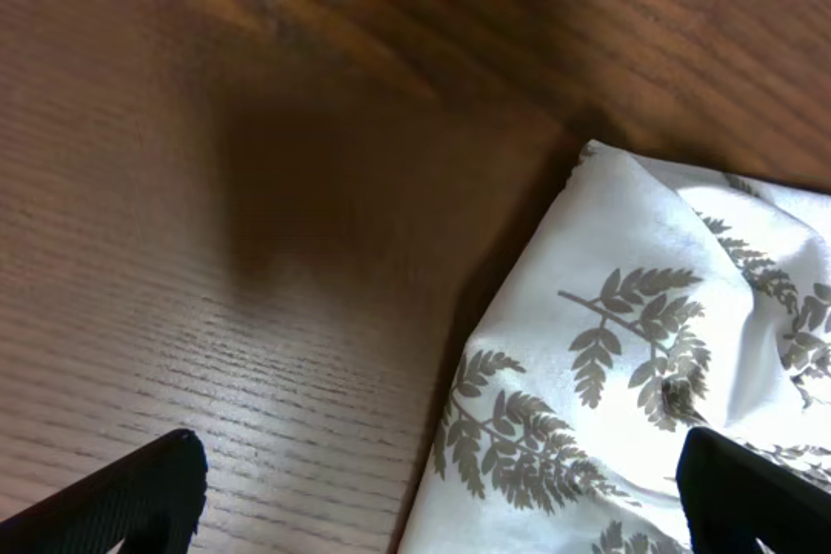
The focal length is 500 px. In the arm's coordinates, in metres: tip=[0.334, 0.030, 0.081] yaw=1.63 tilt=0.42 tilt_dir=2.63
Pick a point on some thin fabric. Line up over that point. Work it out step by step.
Thin fabric: pixel (708, 302)
Spot straight below the gripper: (371, 344)
Offset right in the image: about 0.091 m
Offset up in the image: about 0.022 m
Image right, in the arm's axes = (cos(yaw), sin(yaw)) = (cos(1.63), sin(1.63)) = (-0.059, 0.998)
Image up, in the arm's axes = (-sin(yaw), cos(yaw)) = (-0.998, -0.059)
Move = offset right * image right + offset up * image up = 0.091 * (-0.059, 0.998) + 0.022 * (-0.998, -0.059) = (-0.027, 0.090) m
Goal = tip + move = (0.334, 0.030) + (-0.027, 0.090) = (0.307, 0.120) m
Length of the move = sqrt((-0.027)^2 + 0.090^2) = 0.094 m
Lined up before moving (within 0.02 m)? 0.094 >= 0.02, so no
